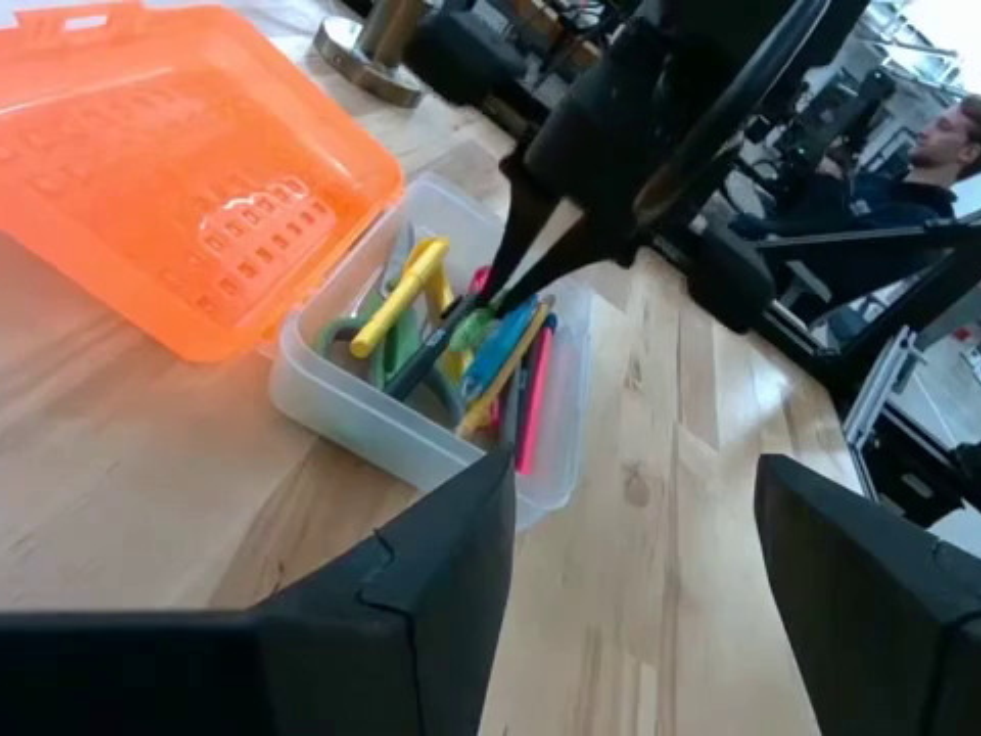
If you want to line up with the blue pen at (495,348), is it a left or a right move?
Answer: left
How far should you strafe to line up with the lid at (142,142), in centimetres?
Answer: left: 21.0
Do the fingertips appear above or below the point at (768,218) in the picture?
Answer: below
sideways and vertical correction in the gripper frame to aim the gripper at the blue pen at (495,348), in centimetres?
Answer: left: 5.7, down: 5.0
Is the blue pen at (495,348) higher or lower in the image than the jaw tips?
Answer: higher
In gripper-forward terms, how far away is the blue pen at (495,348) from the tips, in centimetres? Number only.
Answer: 23.3
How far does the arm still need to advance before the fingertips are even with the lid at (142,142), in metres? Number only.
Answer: 0.216
